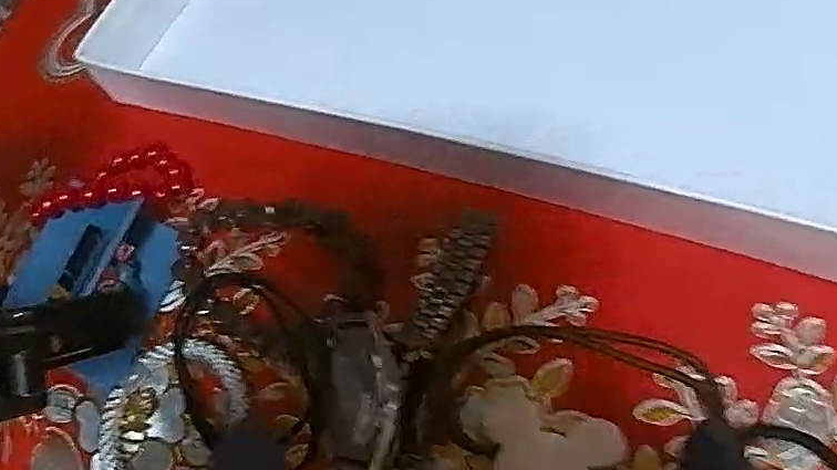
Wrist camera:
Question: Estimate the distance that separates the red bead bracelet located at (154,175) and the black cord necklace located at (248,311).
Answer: Best guess: 0.081 m.

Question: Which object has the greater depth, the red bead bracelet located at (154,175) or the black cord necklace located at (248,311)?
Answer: The red bead bracelet, by depth.

